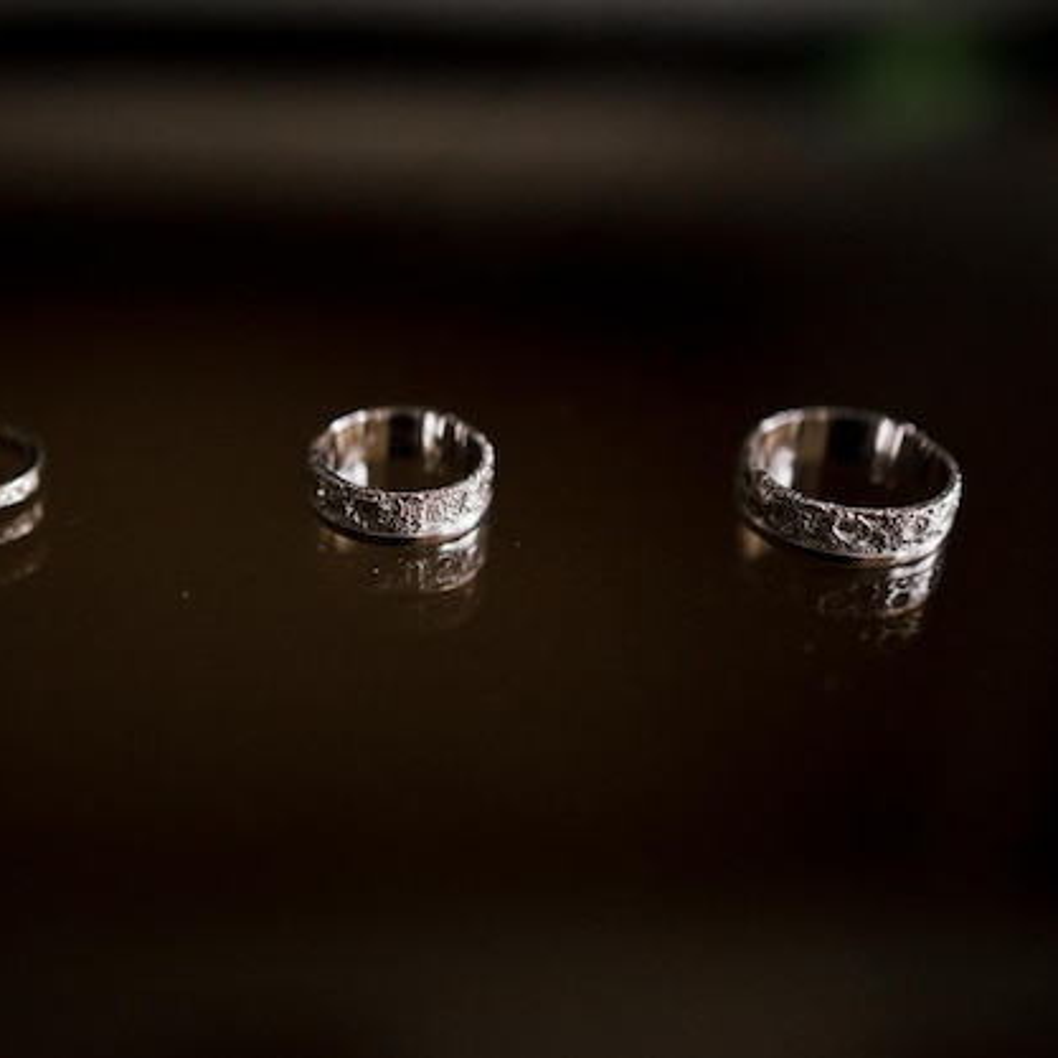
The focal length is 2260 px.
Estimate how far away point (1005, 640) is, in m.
0.209
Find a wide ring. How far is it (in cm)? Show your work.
Location: (848, 485)
Edges: (742, 463), (955, 506)
Apparent size = sqrt((955 - 742)^2 + (506 - 463)^2) = 217 px
Real size ≈ 2.2 cm
Depth = focal length * real size / apparent size = 2260 * 2.2 / 217 = 22.9 cm
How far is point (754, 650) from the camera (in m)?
0.207
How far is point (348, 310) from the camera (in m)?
0.272
